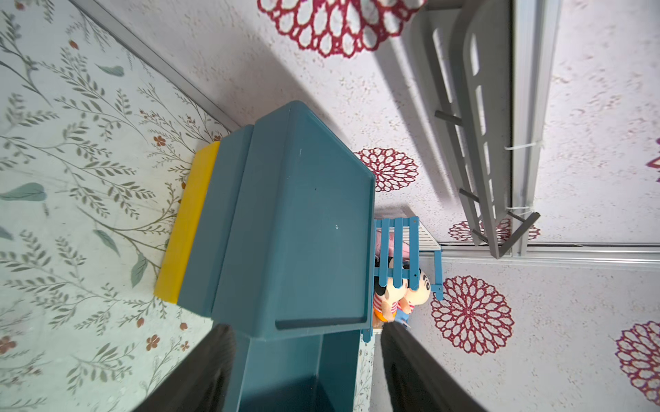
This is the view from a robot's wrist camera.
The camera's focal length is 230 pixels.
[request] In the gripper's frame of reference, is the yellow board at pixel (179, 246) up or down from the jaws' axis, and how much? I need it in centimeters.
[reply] Move the gripper 8.3 cm down.
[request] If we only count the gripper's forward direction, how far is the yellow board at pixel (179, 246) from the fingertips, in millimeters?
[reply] Still 168 mm.
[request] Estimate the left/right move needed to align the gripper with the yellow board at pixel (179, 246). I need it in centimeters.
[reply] Maybe 16.4 cm left.
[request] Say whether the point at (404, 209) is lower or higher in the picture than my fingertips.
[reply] The point at (404, 209) is higher in the picture.
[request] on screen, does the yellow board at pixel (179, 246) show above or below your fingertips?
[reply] In the photo, the yellow board at pixel (179, 246) is above the fingertips.
